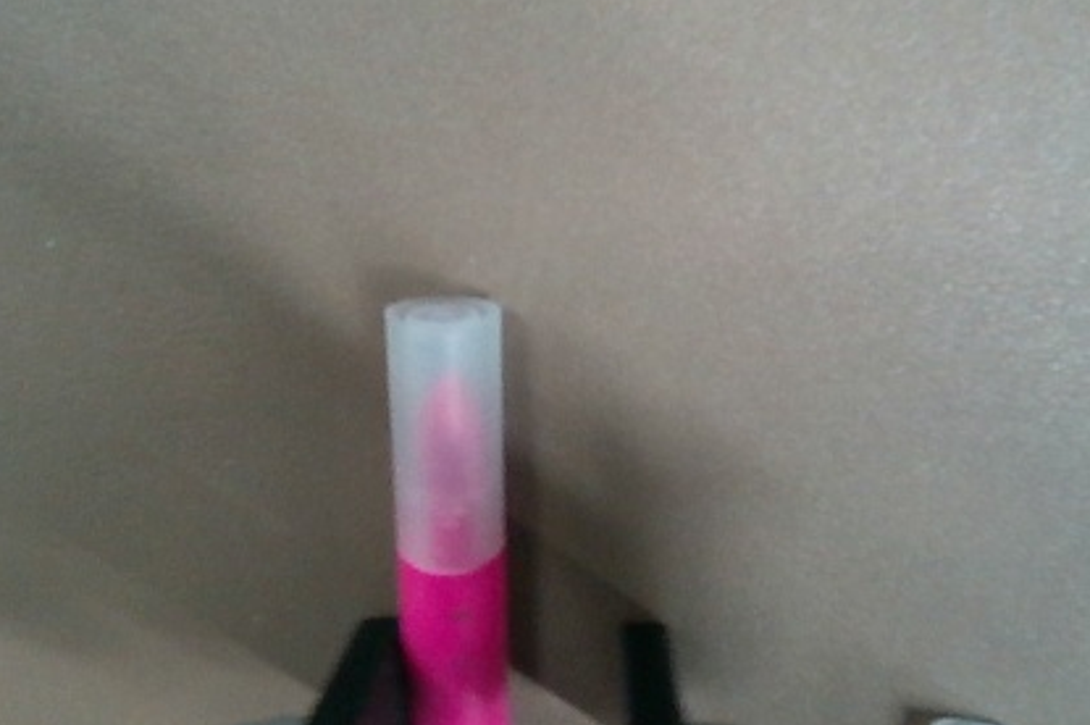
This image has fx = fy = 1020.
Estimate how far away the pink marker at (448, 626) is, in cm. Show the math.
Physical size ≈ 1.5 cm
Edge pixels: (400, 628), (505, 625)
Size in the image = √((505 − 400)² + (628 − 625)²) = 105 px
Distance from the camera = focal length × physical size ÷ size in the image = 1020 × 1.5 ÷ 105 = 14.6 cm
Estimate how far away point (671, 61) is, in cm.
12.9
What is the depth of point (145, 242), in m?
0.141
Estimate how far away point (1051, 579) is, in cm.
14.7
